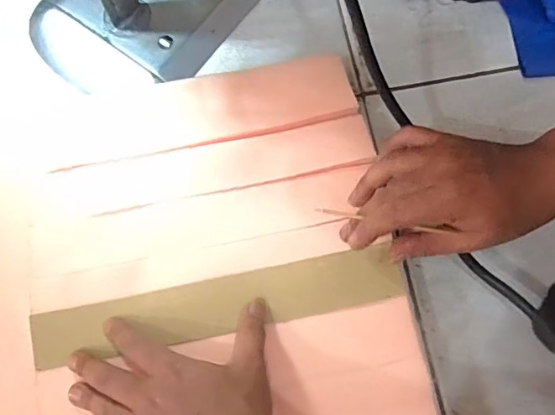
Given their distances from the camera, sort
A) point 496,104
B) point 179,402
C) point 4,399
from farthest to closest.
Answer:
point 496,104, point 4,399, point 179,402

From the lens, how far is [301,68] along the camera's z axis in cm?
45.0

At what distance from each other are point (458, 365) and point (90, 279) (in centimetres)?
31.9

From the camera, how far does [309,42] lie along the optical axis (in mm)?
502

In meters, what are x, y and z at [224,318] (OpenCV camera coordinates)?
(-0.042, 0.089, 0.391)

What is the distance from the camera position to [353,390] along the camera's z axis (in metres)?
0.376

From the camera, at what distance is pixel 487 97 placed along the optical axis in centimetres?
49.3

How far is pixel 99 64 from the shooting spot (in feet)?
1.597

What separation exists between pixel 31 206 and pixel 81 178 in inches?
1.83

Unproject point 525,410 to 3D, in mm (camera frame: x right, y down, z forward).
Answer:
(208, 171, 413)

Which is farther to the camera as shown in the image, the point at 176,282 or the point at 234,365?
the point at 176,282

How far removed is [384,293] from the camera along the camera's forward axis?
1.297ft

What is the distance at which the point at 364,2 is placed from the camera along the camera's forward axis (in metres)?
0.516

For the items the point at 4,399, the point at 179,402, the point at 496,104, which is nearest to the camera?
the point at 179,402

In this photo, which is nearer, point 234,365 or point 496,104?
point 234,365

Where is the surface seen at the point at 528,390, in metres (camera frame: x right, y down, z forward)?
(0.213, 0.155, 0.416)

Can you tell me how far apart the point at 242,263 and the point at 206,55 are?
0.226 metres

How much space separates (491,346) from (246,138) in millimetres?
279

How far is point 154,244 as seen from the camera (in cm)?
40.4

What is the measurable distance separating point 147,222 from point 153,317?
0.078 meters

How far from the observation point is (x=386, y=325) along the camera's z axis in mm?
389
